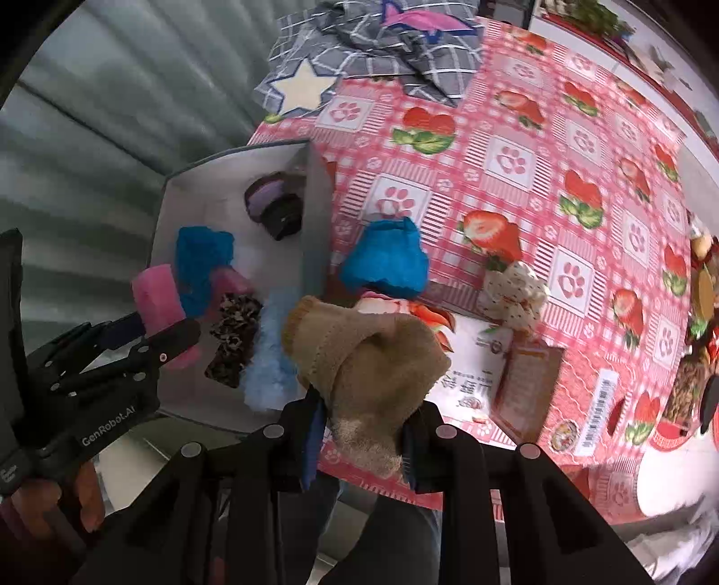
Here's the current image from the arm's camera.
Compared with the tan sock @ column 368, row 356, is the worktop @ column 516, row 157 closer to the camera? Yes or no?
no
Can you tell how much farther the camera is from the spot at column 338, row 179 than from the spot at column 434, row 352? Answer in centimeters. Digits only.
22.9
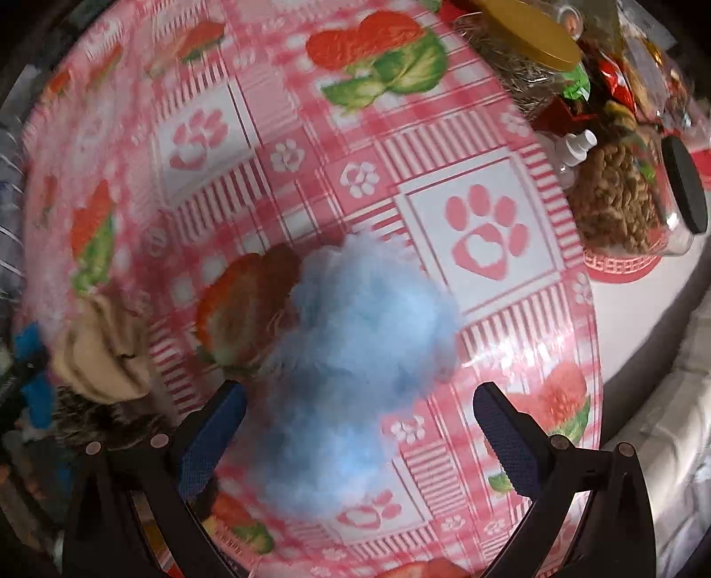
Compared with the spot at column 528, row 183, is the spot at column 402, row 484 closer to the camera? Yes or no?
no
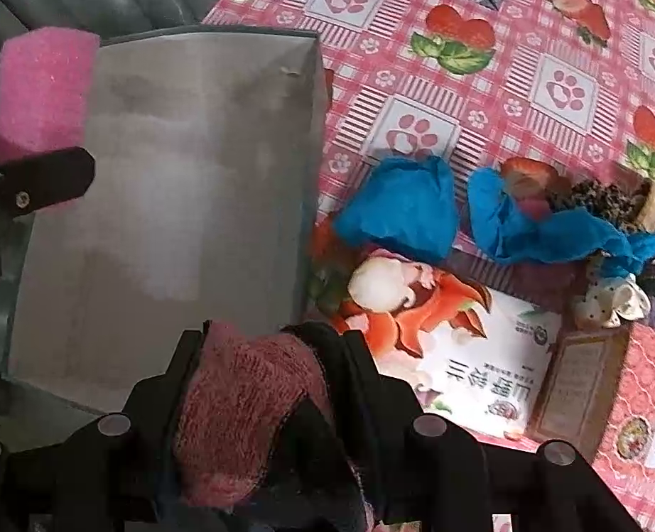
Compared with the dark red knitted cloth @ column 247, row 405, is the printed carton @ column 474, row 356 closer to the camera? Yes or no?
no
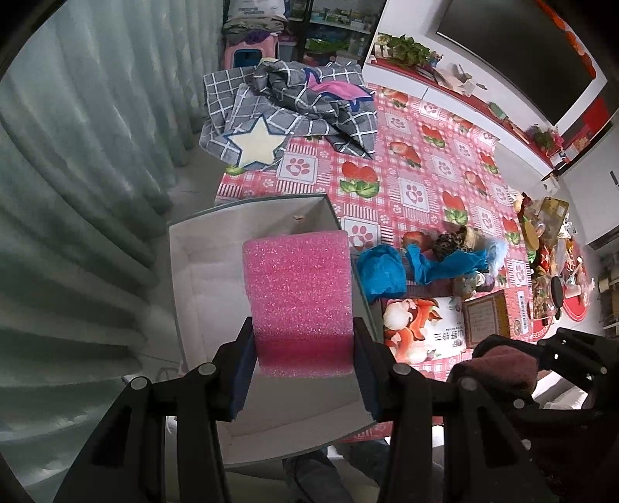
Compared with the open grey box @ column 217, row 240, is the spot at column 412, row 171 closer to the camera? Yes or no?
no
